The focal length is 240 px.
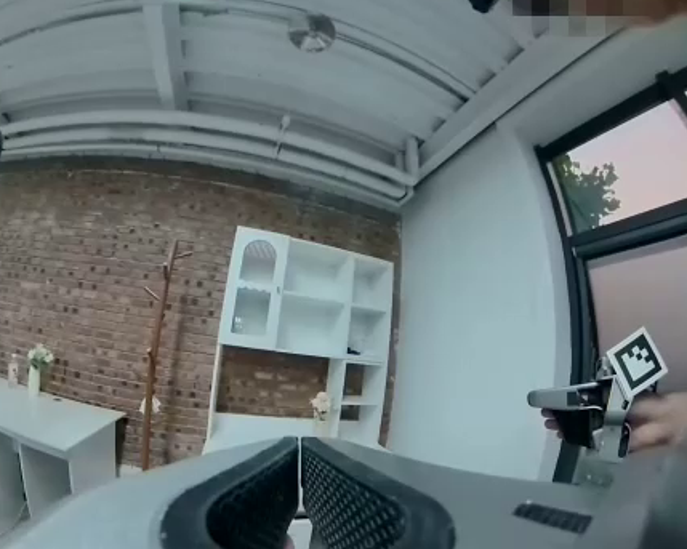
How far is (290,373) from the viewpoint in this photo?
142.1cm

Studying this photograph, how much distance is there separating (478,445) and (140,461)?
78.01 inches

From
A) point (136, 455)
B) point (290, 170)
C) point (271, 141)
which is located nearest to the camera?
point (136, 455)

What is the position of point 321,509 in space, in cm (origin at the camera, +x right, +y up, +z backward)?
(-0.5, -9.6, -7.1)

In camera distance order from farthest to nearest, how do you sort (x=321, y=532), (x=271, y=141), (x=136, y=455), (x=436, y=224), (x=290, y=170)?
(x=436, y=224) > (x=290, y=170) > (x=271, y=141) > (x=136, y=455) > (x=321, y=532)

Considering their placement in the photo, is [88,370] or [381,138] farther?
[381,138]

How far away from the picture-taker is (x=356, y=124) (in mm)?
1738

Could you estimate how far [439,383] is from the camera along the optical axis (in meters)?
1.422

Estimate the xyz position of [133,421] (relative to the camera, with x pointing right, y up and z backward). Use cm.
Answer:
(-121.6, -84.2, -91.3)

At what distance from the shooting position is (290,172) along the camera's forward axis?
66.01 inches

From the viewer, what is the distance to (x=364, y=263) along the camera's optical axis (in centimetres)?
156.3

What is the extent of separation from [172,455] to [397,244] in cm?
228.1

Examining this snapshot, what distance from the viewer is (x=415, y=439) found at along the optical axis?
1407 millimetres

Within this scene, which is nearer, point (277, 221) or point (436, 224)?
point (277, 221)

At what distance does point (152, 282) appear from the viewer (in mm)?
1201

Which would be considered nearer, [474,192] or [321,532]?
[321,532]

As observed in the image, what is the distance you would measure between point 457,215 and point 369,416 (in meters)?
1.447

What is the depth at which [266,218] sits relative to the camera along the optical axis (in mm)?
1645

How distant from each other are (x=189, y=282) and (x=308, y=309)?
77.2cm

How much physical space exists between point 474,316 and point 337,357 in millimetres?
837

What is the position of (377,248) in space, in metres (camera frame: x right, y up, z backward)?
(0.269, 0.206, -1.984)

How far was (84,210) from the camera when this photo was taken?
108.3 cm

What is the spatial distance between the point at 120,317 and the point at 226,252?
2.608 feet
